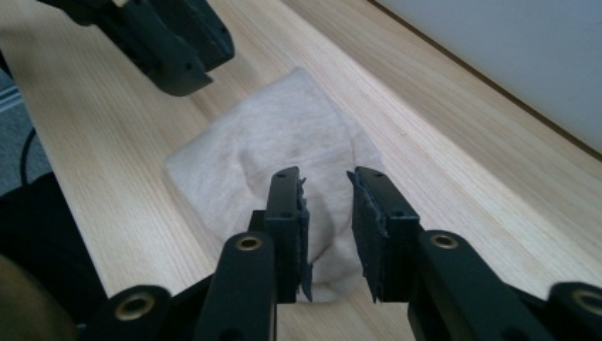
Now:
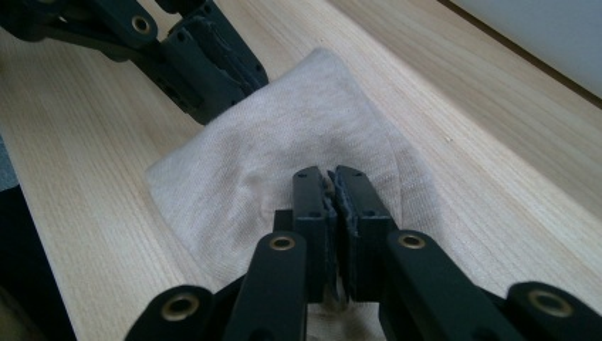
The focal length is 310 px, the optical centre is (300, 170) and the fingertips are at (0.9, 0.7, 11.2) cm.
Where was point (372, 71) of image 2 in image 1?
[345, 81]
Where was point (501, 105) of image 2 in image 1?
[446, 107]
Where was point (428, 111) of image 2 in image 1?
[387, 111]
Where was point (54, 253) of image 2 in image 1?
[84, 225]
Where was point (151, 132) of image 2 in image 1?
[162, 131]
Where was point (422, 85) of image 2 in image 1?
[384, 91]
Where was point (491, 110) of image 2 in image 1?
[438, 110]
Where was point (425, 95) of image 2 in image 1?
[386, 99]
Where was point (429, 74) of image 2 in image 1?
[390, 82]
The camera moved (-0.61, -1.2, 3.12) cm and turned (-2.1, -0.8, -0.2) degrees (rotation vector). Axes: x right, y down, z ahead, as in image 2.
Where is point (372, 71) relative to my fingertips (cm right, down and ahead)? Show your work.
Match in image 1: (345, 81)
Lens distortion: small
Corrected for the turn = (345, 81) rotated by (2.1, 0.8, 0.2) degrees = (350, 69)
Shift in x = 350 - 372 = -22 px
Pixels from centre = 350 - 300 = 50 px
Depth = (focal length · move right - pixels from centre · move ahead) / shift = (310 · (-0.61) - 50 · 3.12) / (-22) = (-189.1 - 156) / (-22) = -345.1 / (-22) = 15.7 cm
Right of the camera = (x - centre x) · depth / focal length = (372 - 300) · 15.7 / 310 = 3.6 cm
Down from the camera = (y - centre y) · depth / focal length = (71 - 170) · 15.7 / 310 = -5.0 cm
From the fingertips = (right, down, depth) - fingertips = (3.6, -5.0, 15.7) - (0.9, 0.7, 11.2) = (2.7, -5.7, 4.5) cm
Would closing now pinch that exact spot? no
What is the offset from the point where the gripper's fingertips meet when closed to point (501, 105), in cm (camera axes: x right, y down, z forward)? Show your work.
Match in image 1: (446, 107)
Lens distortion: small
Corrected for the turn = (446, 107) rotated by (2.1, 0.8, 0.2) degrees = (453, 95)
Shift in x = 453 - 501 = -48 px
Pixels from centre = 453 - 300 = 153 px
Depth = (focal length · move right - pixels from centre · move ahead) / shift = (310 · (-0.61) - 153 · 3.12) / (-48) = (-189.1 - 477.36) / (-48) = -666.46 / (-48) = 13.9 cm
Right of the camera = (x - centre x) · depth / focal length = (501 - 300) · 13.9 / 310 = 9.0 cm
Down from the camera = (y - centre y) · depth / focal length = (105 - 170) · 13.9 / 310 = -2.9 cm
From the fingertips = (right, down, depth) - fingertips = (9.0, -2.9, 13.9) - (0.9, 0.7, 11.2) = (8.1, -3.6, 2.7) cm
Would closing now pinch that exact spot? no
